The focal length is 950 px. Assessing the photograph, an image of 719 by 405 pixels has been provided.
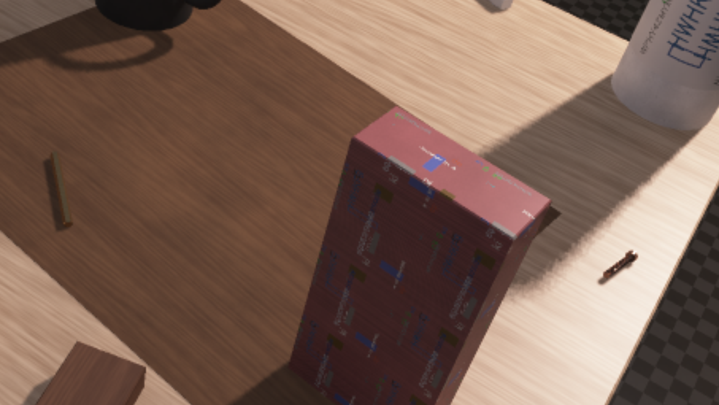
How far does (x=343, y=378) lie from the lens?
50.1 centimetres

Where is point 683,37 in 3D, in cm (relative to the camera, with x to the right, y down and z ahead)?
(24.5, -12.5, 74.2)

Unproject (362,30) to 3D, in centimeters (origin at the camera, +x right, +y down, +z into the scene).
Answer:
(0.2, -14.2, 79.7)

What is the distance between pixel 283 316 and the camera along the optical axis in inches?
21.81

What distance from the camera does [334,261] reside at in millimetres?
461

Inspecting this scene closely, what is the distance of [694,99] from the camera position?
2.526ft

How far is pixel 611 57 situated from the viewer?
0.851 meters

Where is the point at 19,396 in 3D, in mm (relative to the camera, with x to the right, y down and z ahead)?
(-174, 99, 477)

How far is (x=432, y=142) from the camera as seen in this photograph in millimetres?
425

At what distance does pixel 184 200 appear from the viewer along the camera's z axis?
0.606 m

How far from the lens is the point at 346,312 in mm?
474

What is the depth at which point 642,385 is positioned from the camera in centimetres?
185.3
